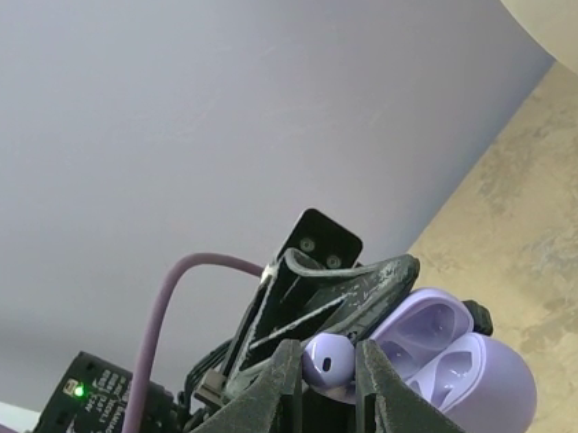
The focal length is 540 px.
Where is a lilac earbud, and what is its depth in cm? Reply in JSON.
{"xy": [330, 353], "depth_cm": 14.1}
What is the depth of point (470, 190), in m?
0.629
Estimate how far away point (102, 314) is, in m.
0.694
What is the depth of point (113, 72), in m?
0.587
